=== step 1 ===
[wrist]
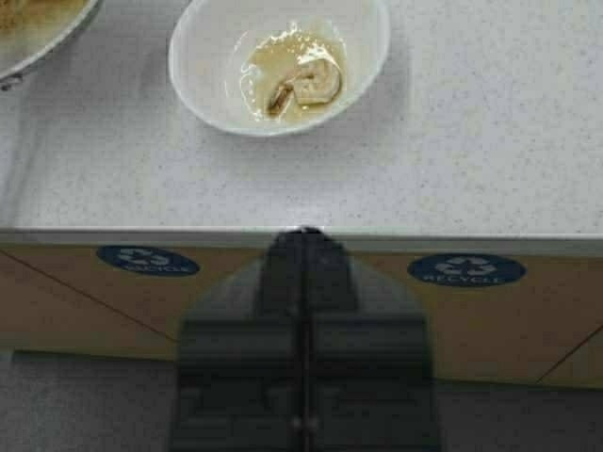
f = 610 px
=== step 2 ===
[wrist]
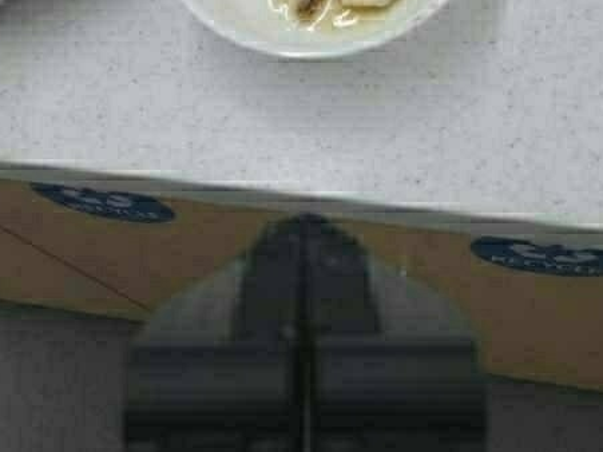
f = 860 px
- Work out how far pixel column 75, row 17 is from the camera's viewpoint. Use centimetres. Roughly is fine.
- Approximately 44 centimeters.
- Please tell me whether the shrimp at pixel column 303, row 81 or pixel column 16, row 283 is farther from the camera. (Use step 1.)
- Pixel column 16, row 283.
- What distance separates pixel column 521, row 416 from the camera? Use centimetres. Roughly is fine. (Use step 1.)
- Approximately 112 centimeters.
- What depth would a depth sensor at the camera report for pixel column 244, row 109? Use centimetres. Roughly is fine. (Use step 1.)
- Approximately 43 centimeters.
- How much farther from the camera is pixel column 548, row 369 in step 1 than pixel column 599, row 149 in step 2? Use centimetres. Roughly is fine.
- 55 centimeters.
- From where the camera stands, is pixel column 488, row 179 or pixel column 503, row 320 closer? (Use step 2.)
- Pixel column 488, row 179.
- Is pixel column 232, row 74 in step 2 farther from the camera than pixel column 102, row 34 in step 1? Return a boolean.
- False
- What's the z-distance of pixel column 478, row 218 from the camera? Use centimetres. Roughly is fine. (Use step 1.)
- Approximately 38 centimeters.
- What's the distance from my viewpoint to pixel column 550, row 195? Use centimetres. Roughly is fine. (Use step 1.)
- Approximately 38 centimeters.
